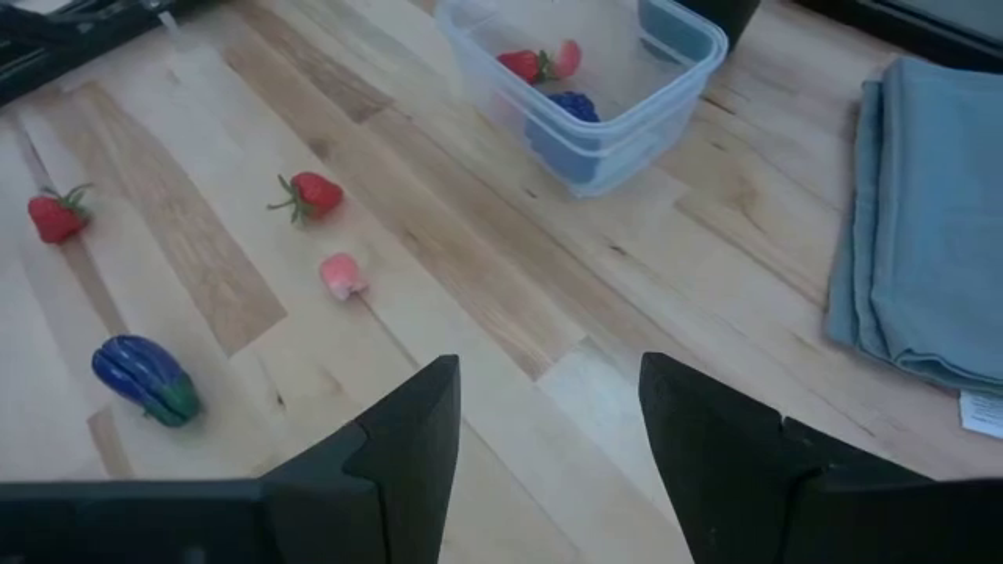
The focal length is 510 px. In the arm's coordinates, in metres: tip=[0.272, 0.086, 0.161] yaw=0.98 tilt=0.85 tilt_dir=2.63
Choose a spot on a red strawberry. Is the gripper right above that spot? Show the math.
Red strawberry: at (57, 212)
Where the gripper would land: (552, 481)
Offset right in the image: about -0.356 m
Offset up in the image: about 0.186 m
Image right, in the arm's axes = (cos(yaw), sin(yaw)) = (cos(0.98), sin(0.98)) = (0.557, 0.830)
Image up, in the arm's axes = (-sin(yaw), cos(yaw)) = (-0.830, 0.557)
Move = offset right * image right + offset up * image up = -0.356 * (0.557, 0.830) + 0.186 * (-0.830, 0.557) = (-0.353, -0.192) m
New position = tip + move = (0.272, 0.086) + (-0.353, -0.192) = (-0.081, -0.106) m
Distance to move = sqrt((-0.353)^2 + (-0.192)^2) = 0.402 m
Lined up (within 0.02 m)? 0.402 >= 0.02, so no
